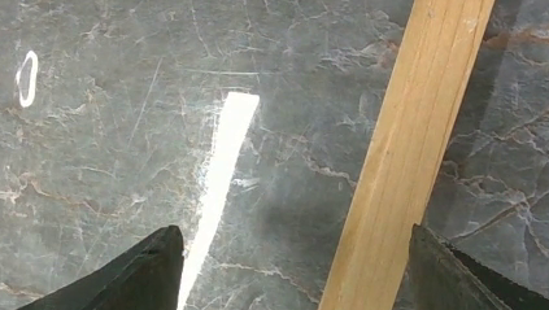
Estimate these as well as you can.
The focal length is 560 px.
Which has the lower depth value, point 341,8 or point 117,161? Tell me briefly. Point 341,8.
Find the depth of point 49,35. A rough figure will do. Tell me briefly. 20 cm or so.
Need the camera-distance difference: point 191,301 minus point 406,257. A rough figure will do. Tell me briefly. 3 cm more distance.
Figure out whether point 12,241 or point 313,271 is nearer the camera. Answer in a sentence. Point 313,271 is closer.
What is the Euclidean distance between point 12,241 and point 313,271? A rough figure will do. Answer in a sentence. It's about 12 cm.
What is the Euclidean distance between point 49,35 and point 191,301? A rough figure will do. Tell me briefly. 11 cm
